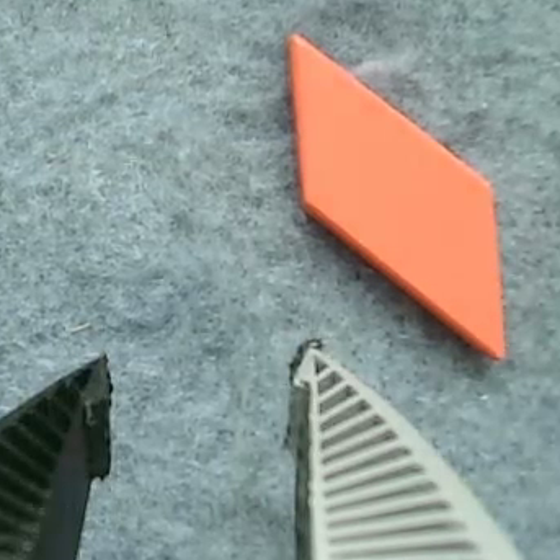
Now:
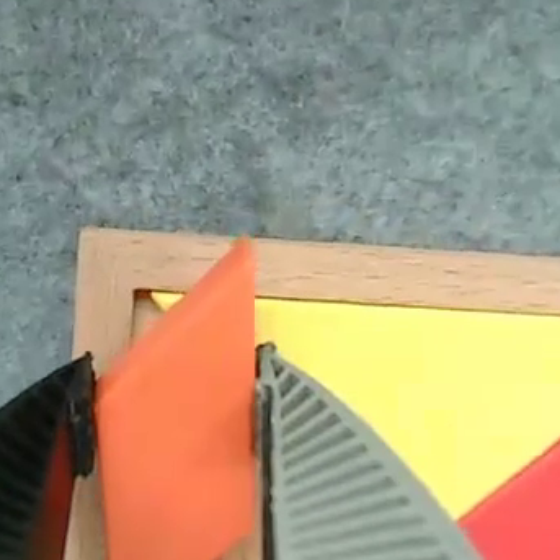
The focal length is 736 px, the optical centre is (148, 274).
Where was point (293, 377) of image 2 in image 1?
on the gripper
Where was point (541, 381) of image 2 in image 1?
out of view
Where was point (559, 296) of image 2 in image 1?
out of view
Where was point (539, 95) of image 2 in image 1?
out of view
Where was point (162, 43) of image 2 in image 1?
out of view
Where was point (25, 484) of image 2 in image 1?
on the gripper
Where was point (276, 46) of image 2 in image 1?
out of view
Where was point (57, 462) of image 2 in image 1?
on the gripper
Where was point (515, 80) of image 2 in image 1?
out of view
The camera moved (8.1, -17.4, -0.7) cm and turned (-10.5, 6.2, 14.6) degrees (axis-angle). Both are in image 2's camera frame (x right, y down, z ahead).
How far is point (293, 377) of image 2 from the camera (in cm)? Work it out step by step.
Match in image 1: it moves with the camera, so can't triangulate
Depth ≈ 11.6 cm
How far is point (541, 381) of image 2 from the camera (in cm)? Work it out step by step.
Match in image 1: out of view, so can't triangulate
Depth ≈ 13.1 cm
